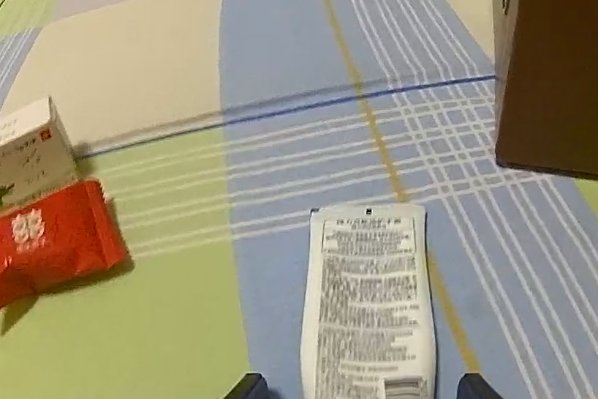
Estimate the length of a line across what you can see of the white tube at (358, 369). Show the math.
Real size ≈ 4.1 cm
Opposite edges: (300, 371), (436, 368)
Apparent size = √((436 - 300)² + (371 - 368)²) = 136 px
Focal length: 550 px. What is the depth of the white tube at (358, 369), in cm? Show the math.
Depth = focal length × real size / apparent size = 550 × 4.1 / 136 = 16.6 cm
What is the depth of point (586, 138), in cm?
21.1
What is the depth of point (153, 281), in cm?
20.1
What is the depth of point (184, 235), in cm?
21.5
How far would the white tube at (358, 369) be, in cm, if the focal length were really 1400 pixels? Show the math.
Depth = focal length × real size / apparent size = 1400 × 4.1 / 136 = 42.2 cm
